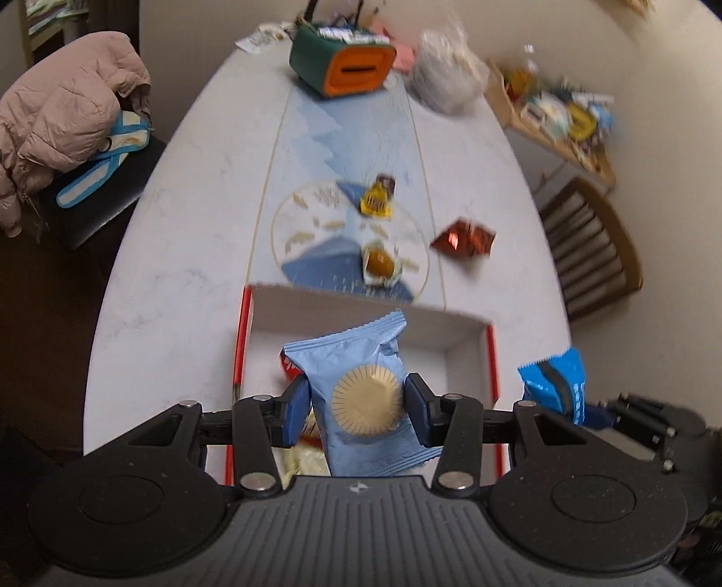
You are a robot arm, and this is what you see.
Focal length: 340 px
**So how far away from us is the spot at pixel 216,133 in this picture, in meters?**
0.511 m

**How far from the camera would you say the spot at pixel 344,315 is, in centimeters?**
36.7 cm

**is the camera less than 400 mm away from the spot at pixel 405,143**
no

